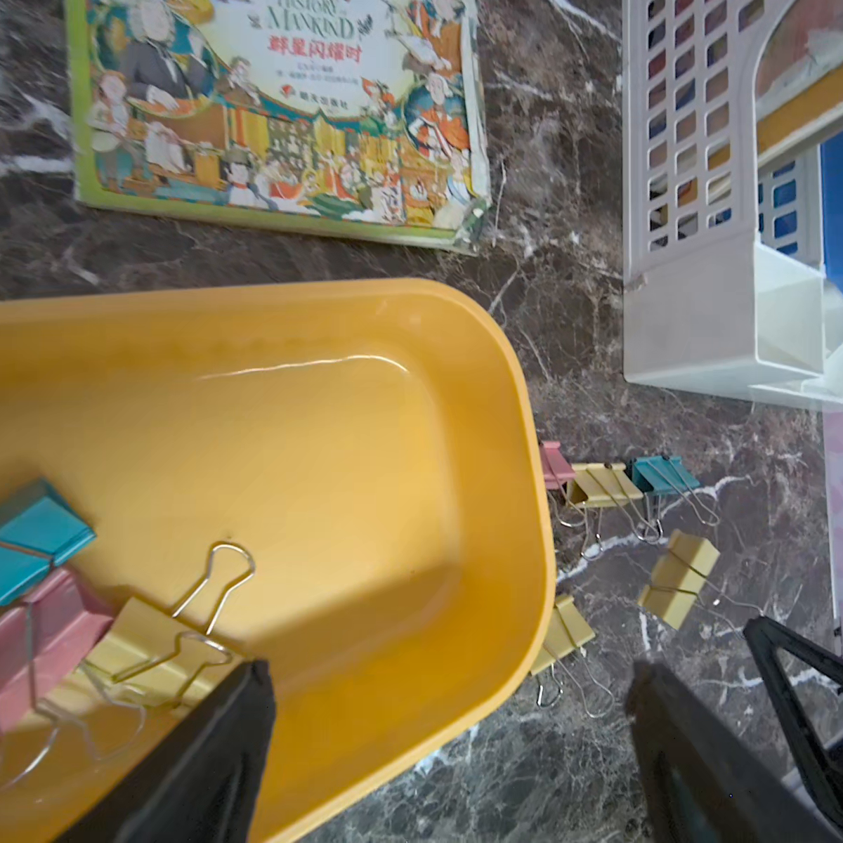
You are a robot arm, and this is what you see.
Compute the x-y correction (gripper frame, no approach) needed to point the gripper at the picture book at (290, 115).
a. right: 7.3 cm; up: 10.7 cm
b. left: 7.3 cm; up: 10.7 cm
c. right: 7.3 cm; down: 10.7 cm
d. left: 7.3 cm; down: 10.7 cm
b.
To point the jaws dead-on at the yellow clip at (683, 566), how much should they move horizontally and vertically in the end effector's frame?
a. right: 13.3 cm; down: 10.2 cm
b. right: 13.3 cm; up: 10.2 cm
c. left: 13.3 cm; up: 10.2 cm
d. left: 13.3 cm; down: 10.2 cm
a.
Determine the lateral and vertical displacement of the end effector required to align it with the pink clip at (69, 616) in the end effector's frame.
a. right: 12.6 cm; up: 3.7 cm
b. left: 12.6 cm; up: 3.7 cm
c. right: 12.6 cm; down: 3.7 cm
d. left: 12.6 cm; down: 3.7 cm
d.
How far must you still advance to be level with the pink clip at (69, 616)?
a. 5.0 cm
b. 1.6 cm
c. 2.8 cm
a.
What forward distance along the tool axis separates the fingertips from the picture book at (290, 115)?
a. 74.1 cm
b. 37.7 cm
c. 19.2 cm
c.
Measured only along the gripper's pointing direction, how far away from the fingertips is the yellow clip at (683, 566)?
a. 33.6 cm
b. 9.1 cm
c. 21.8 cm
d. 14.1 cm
d.
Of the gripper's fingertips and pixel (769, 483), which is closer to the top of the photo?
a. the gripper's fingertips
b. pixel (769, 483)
b.
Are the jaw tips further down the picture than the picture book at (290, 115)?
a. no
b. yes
b.
